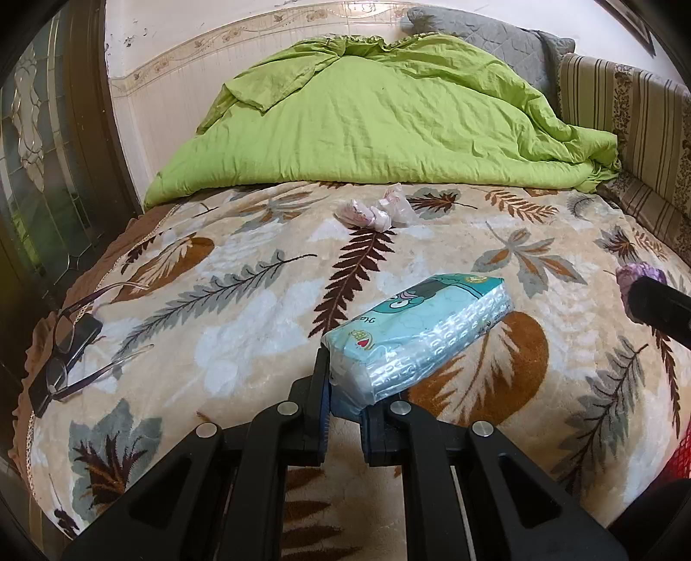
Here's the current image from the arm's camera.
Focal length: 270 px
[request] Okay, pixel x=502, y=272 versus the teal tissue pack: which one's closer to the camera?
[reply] The teal tissue pack sits closer.
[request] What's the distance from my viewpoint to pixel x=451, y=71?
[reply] 51.7 cm.
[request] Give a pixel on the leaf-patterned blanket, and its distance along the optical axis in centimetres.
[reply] x=259, y=327, 21.0 cm
